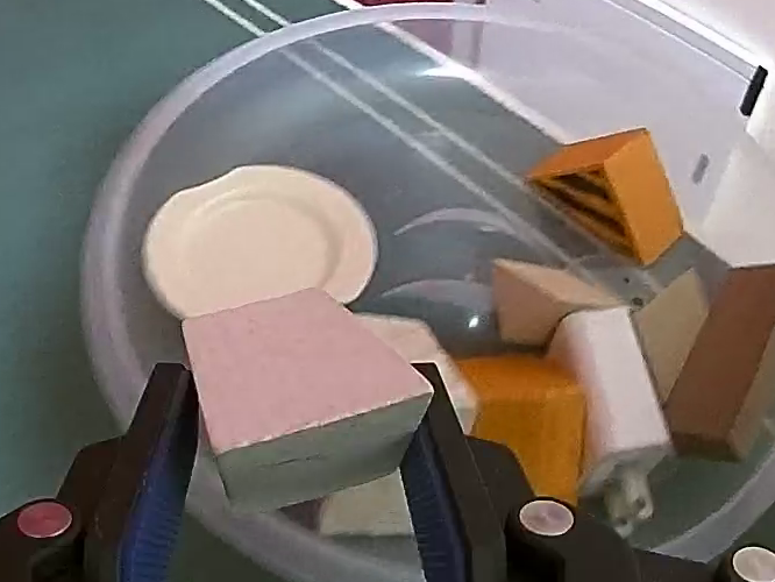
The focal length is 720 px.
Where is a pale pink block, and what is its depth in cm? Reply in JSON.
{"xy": [297, 400], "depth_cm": 9.9}
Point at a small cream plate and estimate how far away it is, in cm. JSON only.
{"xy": [256, 250], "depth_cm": 20.7}
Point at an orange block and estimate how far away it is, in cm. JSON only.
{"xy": [531, 423], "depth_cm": 16.1}
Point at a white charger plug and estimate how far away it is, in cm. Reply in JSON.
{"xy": [614, 396], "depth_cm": 16.0}
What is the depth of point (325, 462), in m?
0.096
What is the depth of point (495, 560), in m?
0.072
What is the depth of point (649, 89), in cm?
25.1
